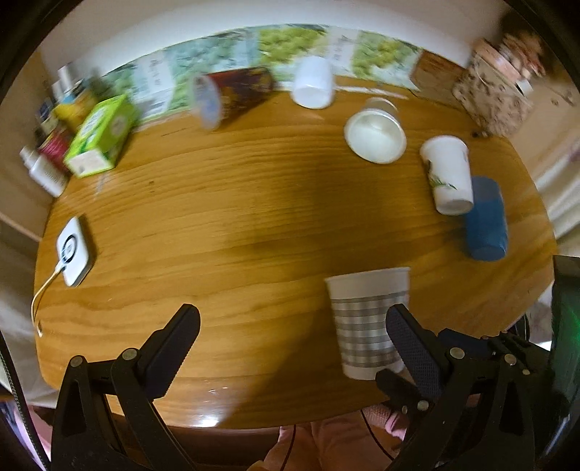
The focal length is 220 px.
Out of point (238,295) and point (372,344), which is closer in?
Point (372,344).
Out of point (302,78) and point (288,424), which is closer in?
Point (288,424).
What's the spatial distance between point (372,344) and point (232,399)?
13.9 cm.
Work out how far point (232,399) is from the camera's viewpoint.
16.7 cm.
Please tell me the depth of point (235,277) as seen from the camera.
20.8 cm.
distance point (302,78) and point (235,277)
28.0 cm.
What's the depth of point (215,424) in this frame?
15.5 cm.
